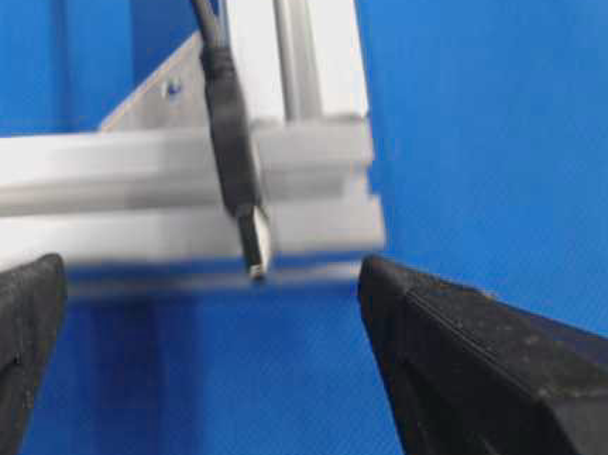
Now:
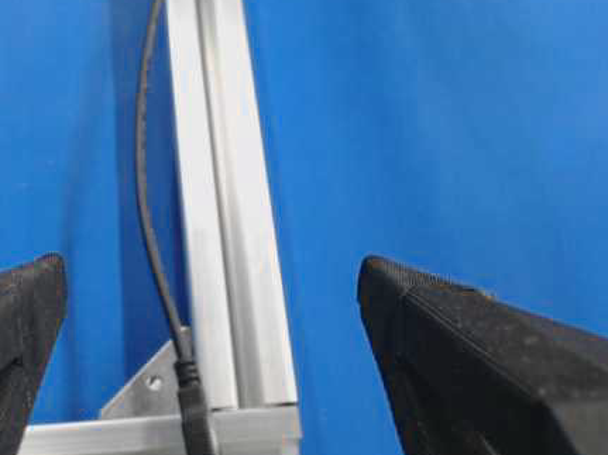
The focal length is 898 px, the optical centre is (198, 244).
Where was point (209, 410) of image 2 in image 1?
[248, 120]
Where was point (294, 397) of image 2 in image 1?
[363, 106]
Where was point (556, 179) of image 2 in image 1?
out of view
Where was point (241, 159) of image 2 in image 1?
out of view
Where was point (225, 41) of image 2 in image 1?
out of view
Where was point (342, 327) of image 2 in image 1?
[420, 37]
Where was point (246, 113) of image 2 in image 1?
out of view
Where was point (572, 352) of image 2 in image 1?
on the gripper
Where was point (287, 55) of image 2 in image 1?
out of view
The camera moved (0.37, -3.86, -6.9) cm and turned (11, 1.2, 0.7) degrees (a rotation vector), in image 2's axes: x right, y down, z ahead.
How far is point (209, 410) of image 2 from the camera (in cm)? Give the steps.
In image 1: (248, 120)
Lens distortion: small
Corrected for the turn = (248, 120) rotated by (-11, -1.2, -0.7) degrees = (228, 293)
Shift in y = 293 - 410 = -117 px
Pixels from centre = 293 - 244 = 49 px
Depth = (focal length * move down - pixels from centre * move ahead) / shift = (898 * (-3.86) - 49 * (-6.9)) / (-117) = (-3466.28 - (-338.1)) / (-117) = -3128.18 / (-117) = 26.7 cm
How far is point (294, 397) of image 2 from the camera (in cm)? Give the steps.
In image 1: (363, 106)
Lens distortion: small
Corrected for the turn = (363, 106) rotated by (-11, -1.2, -0.7) degrees = (341, 278)
Shift in y = 278 - 397 = -119 px
Pixels from centre = 278 - 244 = 34 px
Depth = (focal length * move down - pixels from centre * move ahead) / shift = (898 * (-3.86) - 34 * (-6.9)) / (-119) = (-3466.28 - (-234.6)) / (-119) = -3231.68 / (-119) = 27.2 cm
